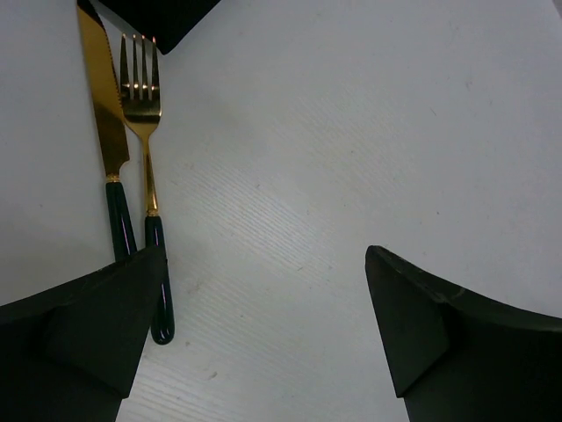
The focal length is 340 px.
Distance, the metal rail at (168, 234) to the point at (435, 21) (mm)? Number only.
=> Not found.
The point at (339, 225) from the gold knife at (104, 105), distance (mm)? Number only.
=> 194
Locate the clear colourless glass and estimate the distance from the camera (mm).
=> Not in the image.
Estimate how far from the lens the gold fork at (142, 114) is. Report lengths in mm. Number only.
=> 218
